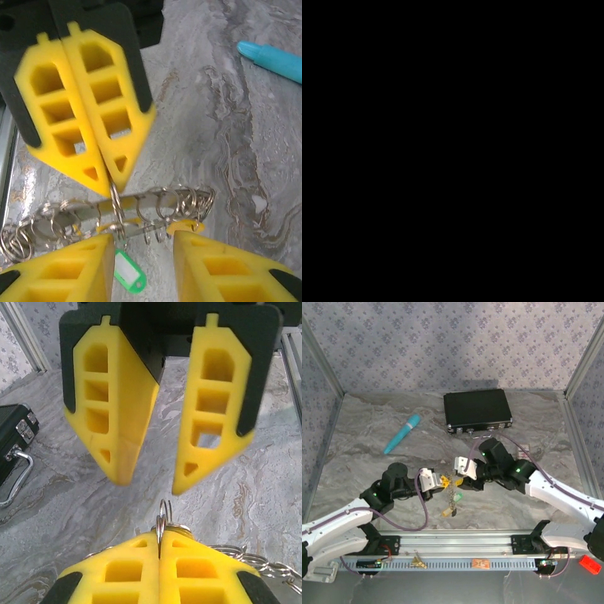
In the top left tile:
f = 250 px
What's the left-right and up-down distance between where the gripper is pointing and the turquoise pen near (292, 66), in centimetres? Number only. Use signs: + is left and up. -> (-23.0, +3.1)
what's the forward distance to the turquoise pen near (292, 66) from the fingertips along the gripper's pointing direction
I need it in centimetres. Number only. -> 32.1
